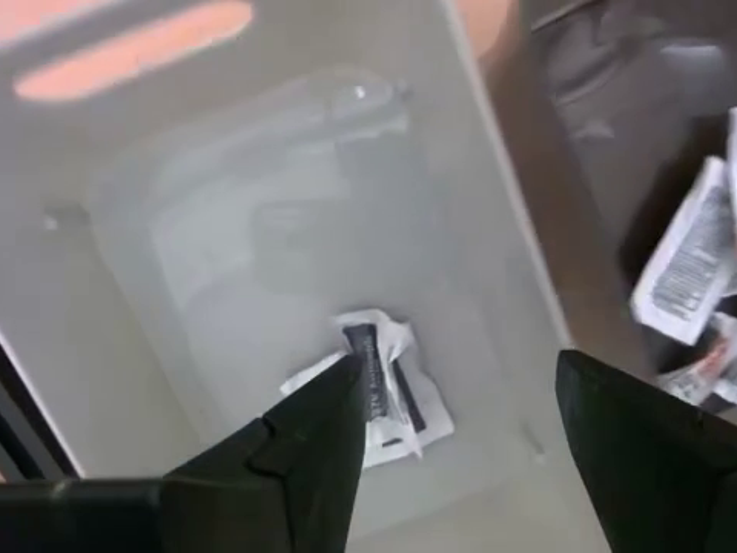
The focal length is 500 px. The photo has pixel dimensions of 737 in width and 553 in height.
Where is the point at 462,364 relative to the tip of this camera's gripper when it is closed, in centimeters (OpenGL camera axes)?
(1.8, -1.5, -8.6)

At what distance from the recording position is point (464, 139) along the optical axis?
0.18 metres

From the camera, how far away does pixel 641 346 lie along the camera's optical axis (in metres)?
0.19

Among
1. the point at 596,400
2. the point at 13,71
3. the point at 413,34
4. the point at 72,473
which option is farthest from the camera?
the point at 72,473

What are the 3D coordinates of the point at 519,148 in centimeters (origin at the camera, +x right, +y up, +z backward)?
(5.6, 4.7, -17.9)

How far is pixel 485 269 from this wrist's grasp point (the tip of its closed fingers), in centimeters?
8.5

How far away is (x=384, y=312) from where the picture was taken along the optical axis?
19.0 centimetres

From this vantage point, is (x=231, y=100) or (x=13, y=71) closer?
(x=13, y=71)

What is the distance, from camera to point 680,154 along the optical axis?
0.18 meters

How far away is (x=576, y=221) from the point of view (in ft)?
0.60

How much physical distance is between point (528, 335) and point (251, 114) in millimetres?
132

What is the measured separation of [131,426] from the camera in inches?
7.01

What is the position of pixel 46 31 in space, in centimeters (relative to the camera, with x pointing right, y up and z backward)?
(-6.4, 4.9, -10.4)

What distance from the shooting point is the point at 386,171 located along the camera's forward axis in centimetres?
18.0

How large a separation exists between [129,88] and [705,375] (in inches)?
9.23

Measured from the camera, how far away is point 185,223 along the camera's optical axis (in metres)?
0.18

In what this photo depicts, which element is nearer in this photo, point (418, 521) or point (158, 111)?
point (158, 111)

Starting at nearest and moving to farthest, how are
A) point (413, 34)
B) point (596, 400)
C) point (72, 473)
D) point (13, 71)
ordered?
point (596, 400), point (13, 71), point (413, 34), point (72, 473)

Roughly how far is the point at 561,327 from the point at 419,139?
0.09m

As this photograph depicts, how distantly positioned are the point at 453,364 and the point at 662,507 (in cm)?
12.9

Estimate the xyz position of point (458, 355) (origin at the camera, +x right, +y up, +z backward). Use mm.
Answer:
(36, -31, -193)

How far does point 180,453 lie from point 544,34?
0.20 metres

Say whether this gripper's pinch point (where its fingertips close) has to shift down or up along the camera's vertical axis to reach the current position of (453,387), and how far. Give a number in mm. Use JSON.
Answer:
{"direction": "down", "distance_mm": 24}

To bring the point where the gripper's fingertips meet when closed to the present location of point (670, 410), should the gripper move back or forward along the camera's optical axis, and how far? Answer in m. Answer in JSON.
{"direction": "back", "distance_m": 0.038}

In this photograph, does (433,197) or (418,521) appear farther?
(418,521)

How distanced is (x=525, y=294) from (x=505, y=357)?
0.03 m

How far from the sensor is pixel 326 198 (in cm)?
18.2
